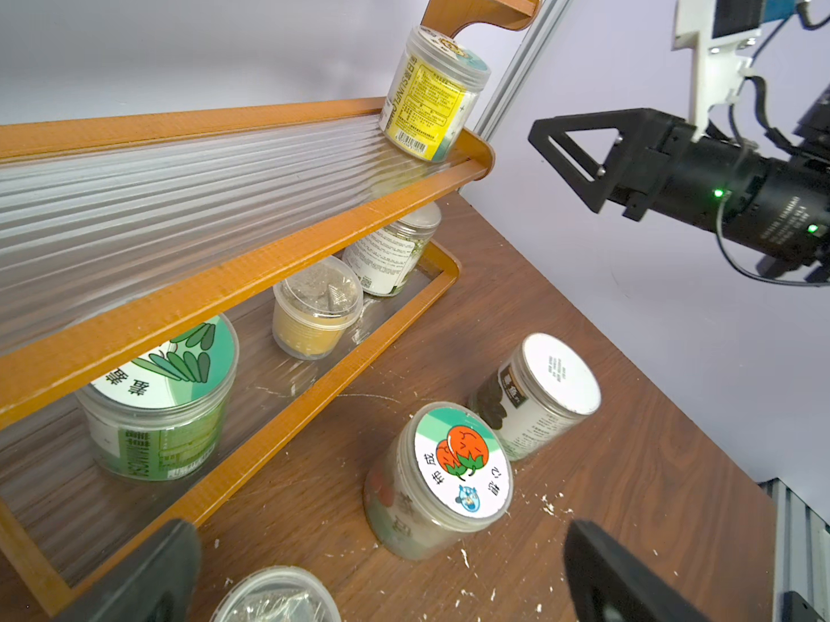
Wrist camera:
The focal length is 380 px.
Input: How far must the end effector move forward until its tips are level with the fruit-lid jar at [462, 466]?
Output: That'd be 12.4cm.
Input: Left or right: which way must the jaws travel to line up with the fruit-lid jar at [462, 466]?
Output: It's right for the fruit-lid jar at [462, 466].
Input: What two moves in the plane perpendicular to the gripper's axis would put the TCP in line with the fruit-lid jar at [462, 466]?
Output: It's 6.0cm right and 12.4cm down in the gripper's frame.
